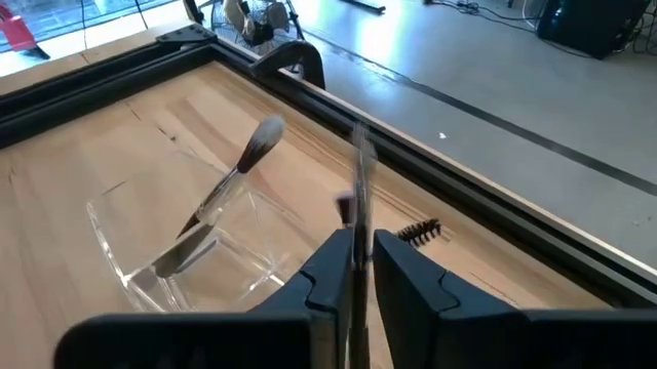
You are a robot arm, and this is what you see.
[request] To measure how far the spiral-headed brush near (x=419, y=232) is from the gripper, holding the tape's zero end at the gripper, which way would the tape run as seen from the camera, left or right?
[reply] Right
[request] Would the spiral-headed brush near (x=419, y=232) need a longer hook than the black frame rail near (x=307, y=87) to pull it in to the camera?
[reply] No
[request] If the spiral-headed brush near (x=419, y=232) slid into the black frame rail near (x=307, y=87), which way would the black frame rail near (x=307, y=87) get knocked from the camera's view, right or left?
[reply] Left
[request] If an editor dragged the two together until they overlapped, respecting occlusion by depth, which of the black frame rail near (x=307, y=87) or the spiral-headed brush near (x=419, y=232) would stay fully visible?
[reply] The spiral-headed brush
